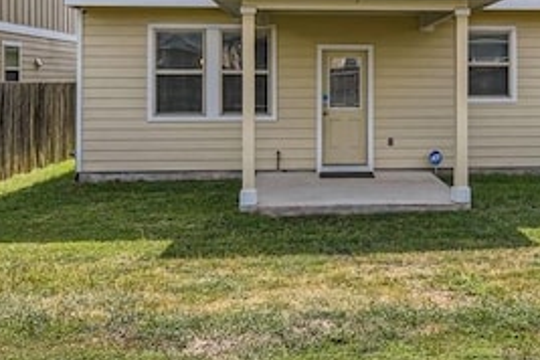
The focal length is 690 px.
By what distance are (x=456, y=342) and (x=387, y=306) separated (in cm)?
77

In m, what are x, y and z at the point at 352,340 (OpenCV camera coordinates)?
(0.51, 0.94, 4.26)

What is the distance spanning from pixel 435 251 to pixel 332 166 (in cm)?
443

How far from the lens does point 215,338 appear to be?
441cm

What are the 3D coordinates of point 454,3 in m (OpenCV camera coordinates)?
(2.18, -2.09, 7.83)

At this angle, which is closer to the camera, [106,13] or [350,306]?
[350,306]

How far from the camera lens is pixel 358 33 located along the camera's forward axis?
10.4m

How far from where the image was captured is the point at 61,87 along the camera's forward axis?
14.1 meters

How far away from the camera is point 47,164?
13.6 m

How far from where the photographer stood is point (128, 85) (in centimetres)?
1069

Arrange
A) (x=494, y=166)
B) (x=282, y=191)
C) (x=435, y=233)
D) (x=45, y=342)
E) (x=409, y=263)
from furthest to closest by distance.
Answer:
1. (x=494, y=166)
2. (x=282, y=191)
3. (x=435, y=233)
4. (x=409, y=263)
5. (x=45, y=342)

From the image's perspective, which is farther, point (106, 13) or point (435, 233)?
point (106, 13)

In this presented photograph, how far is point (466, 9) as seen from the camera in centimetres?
782

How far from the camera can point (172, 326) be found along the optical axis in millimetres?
4652

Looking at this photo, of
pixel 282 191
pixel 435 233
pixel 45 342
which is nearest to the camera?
pixel 45 342

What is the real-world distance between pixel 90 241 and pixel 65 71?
1420 centimetres

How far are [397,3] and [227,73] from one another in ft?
11.4

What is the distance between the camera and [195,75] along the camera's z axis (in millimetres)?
10650

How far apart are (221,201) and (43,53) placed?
36.8ft

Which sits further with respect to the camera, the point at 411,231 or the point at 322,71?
the point at 322,71

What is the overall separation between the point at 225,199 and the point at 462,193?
9.92ft

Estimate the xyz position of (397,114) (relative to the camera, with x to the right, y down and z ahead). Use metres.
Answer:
(1.99, -1.02, 10.57)

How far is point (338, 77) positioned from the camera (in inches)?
415
